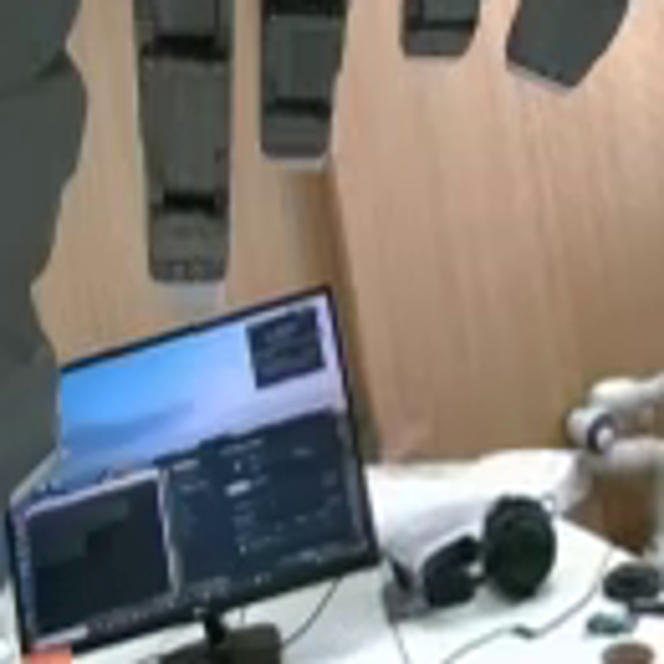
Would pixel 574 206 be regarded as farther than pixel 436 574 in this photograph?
Yes

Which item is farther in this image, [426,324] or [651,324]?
[651,324]

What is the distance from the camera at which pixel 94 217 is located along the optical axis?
9.021ft

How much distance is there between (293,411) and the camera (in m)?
1.058

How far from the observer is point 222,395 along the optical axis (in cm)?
105.6

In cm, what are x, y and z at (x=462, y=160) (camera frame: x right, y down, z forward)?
(50.1, -50.4, 274.0)

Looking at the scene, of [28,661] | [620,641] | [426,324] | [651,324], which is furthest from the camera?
[651,324]

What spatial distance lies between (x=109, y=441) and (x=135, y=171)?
190.4 cm

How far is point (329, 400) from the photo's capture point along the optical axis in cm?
106.0

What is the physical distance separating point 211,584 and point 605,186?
244.9 centimetres

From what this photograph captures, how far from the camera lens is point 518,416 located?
279.8cm

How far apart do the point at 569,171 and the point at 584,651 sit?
2262 millimetres

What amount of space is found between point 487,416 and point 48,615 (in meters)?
2.019

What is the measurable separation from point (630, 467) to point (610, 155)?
3.201ft

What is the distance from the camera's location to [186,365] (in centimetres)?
105.7

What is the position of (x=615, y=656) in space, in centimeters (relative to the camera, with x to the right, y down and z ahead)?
(33.7, 29.1, 87.4)

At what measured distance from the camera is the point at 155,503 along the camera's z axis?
3.407ft

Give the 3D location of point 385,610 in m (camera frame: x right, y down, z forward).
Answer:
(0.082, 0.328, 1.125)

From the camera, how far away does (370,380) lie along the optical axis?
2661 mm

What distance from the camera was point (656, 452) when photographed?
2717mm

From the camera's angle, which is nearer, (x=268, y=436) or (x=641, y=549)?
(x=268, y=436)

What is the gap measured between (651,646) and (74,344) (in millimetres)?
2342

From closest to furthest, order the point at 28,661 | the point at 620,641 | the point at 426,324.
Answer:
1. the point at 620,641
2. the point at 28,661
3. the point at 426,324
